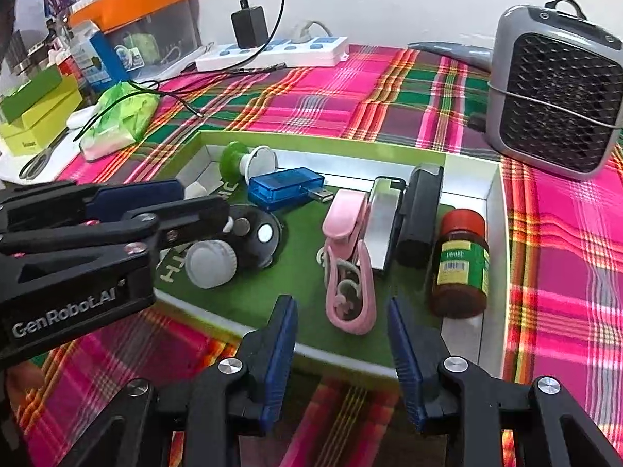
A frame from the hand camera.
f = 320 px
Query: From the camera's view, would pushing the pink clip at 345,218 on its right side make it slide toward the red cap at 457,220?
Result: no
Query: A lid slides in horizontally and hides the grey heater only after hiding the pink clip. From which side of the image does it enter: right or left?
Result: left
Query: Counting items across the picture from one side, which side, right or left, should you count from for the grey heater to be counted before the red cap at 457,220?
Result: right
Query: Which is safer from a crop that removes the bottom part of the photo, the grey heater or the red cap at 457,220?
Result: the grey heater
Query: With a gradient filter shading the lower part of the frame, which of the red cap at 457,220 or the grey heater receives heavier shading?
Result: the red cap
